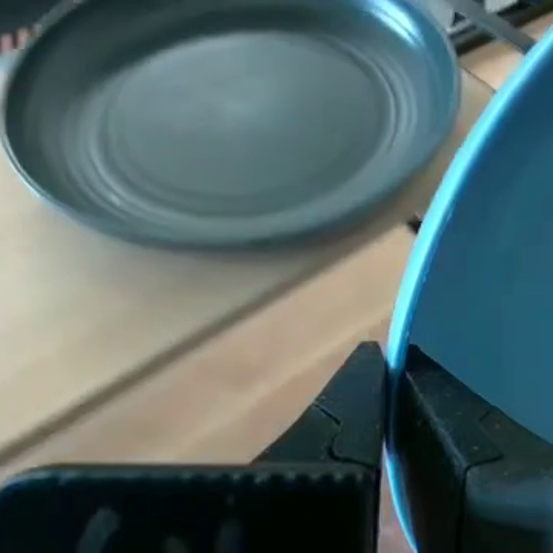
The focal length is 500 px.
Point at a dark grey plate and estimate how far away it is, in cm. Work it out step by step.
Pixel: (218, 122)
Opposite edges: (0, 122), (452, 122)
Size in pixels = 452 - 0 = 452 px
Actual size ≈ 18.6 cm
Distance from the camera = focal length × actual size / size in pixels = 500 × 18.6 / 452 = 20.6 cm
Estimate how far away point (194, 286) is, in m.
0.196
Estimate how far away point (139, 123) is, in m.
0.220
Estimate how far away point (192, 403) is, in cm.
32.1
